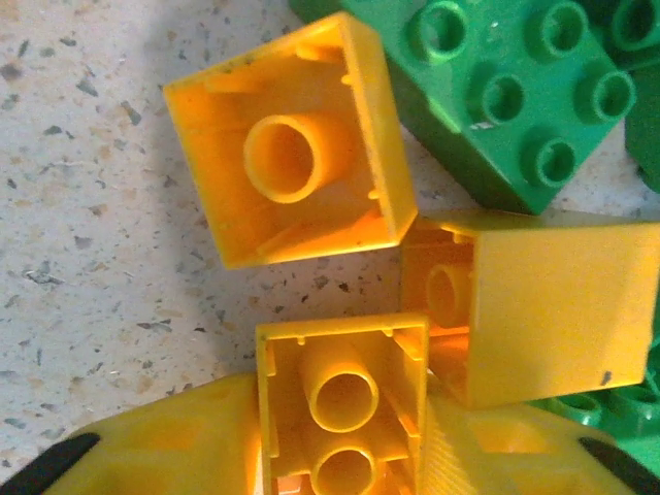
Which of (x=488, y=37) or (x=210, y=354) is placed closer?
(x=488, y=37)

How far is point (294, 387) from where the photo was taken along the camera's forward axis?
0.083 metres

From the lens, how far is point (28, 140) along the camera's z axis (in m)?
0.075

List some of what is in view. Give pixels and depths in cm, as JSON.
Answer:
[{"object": "yellow brick", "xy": [340, 397], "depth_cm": 7.8}]

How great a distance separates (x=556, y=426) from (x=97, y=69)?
0.339 ft

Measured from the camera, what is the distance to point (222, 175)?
0.067 metres

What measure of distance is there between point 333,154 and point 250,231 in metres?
0.021

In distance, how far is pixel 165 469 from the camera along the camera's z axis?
57 mm

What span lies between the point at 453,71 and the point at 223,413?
0.072 meters

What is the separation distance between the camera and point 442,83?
0.069m

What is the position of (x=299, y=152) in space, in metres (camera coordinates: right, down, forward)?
(-0.005, -0.016, 0.068)

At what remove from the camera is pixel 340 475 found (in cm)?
8.1

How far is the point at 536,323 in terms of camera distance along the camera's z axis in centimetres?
6.9

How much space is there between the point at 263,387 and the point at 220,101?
51mm

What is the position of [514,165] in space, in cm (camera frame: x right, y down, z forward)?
(3.5, -1.5, 7.6)

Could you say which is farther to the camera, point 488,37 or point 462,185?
point 462,185

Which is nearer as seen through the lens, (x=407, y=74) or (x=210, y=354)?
(x=407, y=74)

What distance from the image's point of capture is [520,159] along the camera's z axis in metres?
0.076
